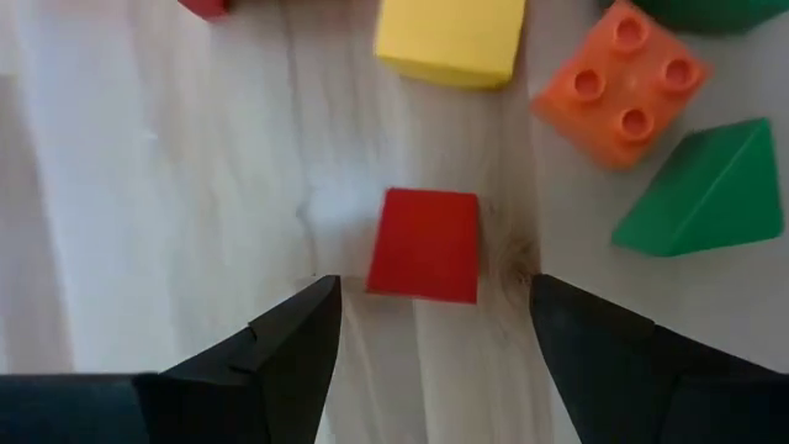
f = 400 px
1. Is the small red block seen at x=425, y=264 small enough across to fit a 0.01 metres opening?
no
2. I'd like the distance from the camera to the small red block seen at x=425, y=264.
0.111 metres
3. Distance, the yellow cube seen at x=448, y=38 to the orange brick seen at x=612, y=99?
0.047 metres
